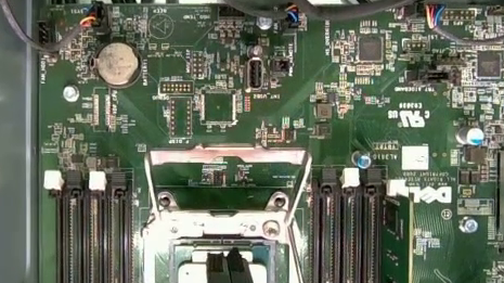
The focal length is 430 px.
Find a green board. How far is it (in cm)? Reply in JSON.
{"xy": [376, 88], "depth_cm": 20.9}
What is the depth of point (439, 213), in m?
0.21
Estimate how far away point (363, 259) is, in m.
0.20
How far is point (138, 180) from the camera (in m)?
0.21
